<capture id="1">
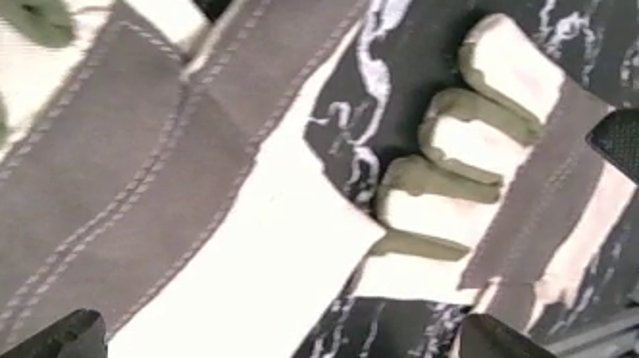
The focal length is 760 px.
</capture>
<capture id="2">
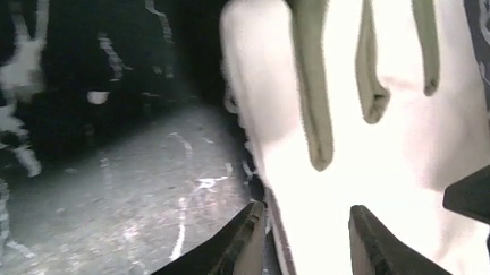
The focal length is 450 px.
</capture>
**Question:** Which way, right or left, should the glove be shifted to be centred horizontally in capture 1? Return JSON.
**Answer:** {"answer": "left"}

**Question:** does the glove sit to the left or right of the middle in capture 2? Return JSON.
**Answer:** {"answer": "right"}

